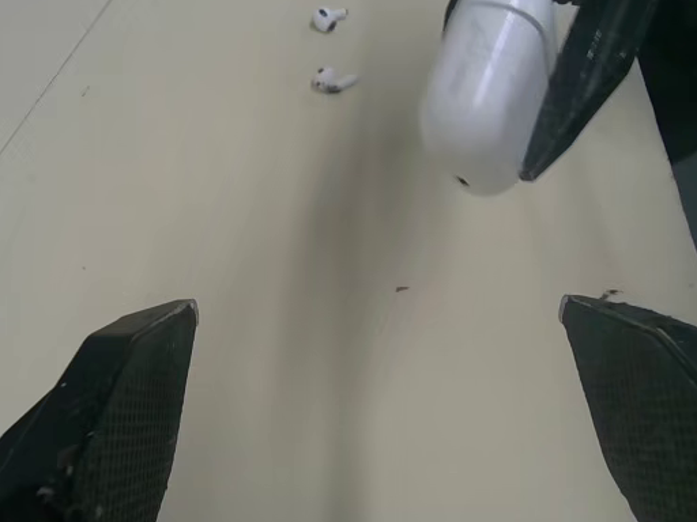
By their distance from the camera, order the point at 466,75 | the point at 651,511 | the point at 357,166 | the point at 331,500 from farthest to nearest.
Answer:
1. the point at 357,166
2. the point at 331,500
3. the point at 466,75
4. the point at 651,511

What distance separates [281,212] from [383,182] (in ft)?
0.19

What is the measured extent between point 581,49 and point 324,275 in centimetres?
16.1

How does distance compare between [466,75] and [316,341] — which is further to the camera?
[316,341]

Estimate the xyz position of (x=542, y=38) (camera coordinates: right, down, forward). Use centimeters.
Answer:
(3.9, -4.5, 11.1)

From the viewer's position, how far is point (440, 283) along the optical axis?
0.850 feet

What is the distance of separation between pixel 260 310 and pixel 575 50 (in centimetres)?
16.6

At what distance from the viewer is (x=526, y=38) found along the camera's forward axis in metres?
0.11

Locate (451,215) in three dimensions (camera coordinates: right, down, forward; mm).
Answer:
(53, -23, 280)

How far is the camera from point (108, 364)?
0.07 m

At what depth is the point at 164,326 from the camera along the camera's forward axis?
82 millimetres

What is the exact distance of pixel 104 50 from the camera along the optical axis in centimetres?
34.4

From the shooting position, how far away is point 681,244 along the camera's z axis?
28.3 cm

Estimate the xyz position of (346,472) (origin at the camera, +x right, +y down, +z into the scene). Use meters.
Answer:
(-0.001, 0.083, 0.210)

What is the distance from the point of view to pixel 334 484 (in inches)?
8.15

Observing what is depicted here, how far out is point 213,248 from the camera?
25.3 centimetres

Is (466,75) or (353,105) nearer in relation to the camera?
(466,75)

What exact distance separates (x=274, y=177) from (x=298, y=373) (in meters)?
0.11

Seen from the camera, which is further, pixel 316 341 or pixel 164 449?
pixel 316 341

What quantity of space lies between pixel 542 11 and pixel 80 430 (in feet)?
0.36

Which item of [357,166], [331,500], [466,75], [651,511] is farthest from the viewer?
[357,166]

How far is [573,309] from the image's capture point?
102 mm

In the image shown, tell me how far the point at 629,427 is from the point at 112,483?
7.0cm
